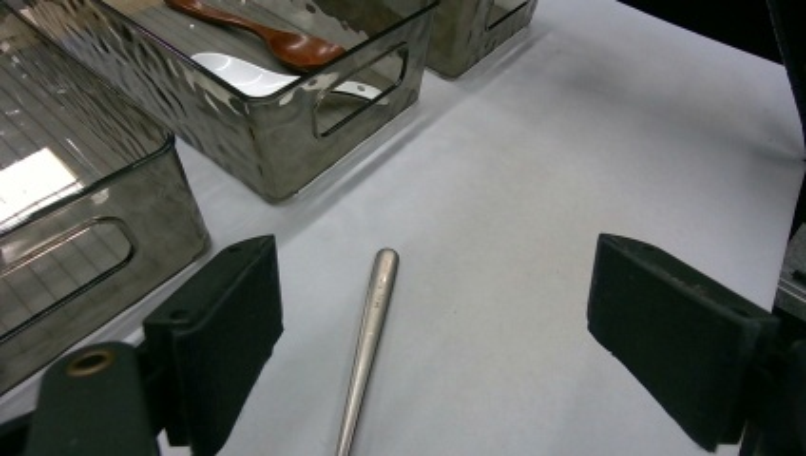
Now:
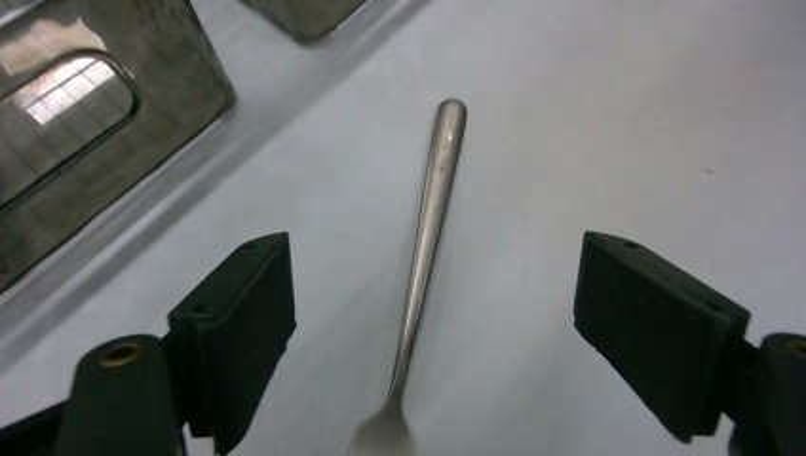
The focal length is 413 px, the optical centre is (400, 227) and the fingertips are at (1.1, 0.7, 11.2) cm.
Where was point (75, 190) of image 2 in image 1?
[60, 324]
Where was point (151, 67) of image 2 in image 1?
[150, 226]
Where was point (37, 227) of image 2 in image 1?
[20, 355]
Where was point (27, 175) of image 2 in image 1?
[24, 313]
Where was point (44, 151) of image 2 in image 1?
[44, 294]
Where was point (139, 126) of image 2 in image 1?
[129, 269]
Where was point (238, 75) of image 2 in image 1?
[215, 226]
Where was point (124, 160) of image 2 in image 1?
[109, 297]
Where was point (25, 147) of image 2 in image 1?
[31, 291]
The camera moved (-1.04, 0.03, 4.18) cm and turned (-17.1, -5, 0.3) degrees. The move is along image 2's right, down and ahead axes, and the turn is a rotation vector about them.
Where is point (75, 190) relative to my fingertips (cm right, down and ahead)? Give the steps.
Match in image 1: (60, 324)
Lens distortion: small
Without the rotation = (60, 324) rotated by (17.1, 5, -0.3) degrees = (124, 198)
Disparity in x = 124 - 75 = 49 px
Pixels from centre = 124 - 400 = -276 px
Depth = (focal length × move right - pixels from centre × move ahead) / disparity = (413 × (-1.04) - (-276) × 4.18) / 49 = (-429.52 - (-1153.68)) / 49 = 724.16 / 49 = 14.8 cm
Right of the camera = (x - centre x) × depth / focal length = (75 - 400) × 14.8 / 413 = -11.6 cm
Down from the camera = (y - centre y) × depth / focal length = (190 - 227) × 14.8 / 413 = -1.3 cm
From the fingertips = (right, down, depth) - fingertips = (-11.6, -1.3, 14.8) - (1.1, 0.7, 11.2) = (-12.7, -2.0, 3.6) cm
Would the fingertips close on that exact spot? no
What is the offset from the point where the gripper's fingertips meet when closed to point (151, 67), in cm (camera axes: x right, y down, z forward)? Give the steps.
Match in image 1: (150, 226)
Lens distortion: small, but the shift is too small to rely on once the turn is undone
Depth by eye ≈ 13.6 cm
Right of the camera = (x - centre x) × depth / focal length = (151 - 400) × 13.6 / 413 = -8.2 cm
Down from the camera = (y - centre y) × depth / focal length = (67 - 227) × 13.6 / 413 = -5.3 cm
From the fingertips = (right, down, depth) - fingertips = (-8.2, -5.3, 13.6) - (1.1, 0.7, 11.2) = (-9.3, -6.0, 2.4) cm
Would the fingertips close on that exact spot? no
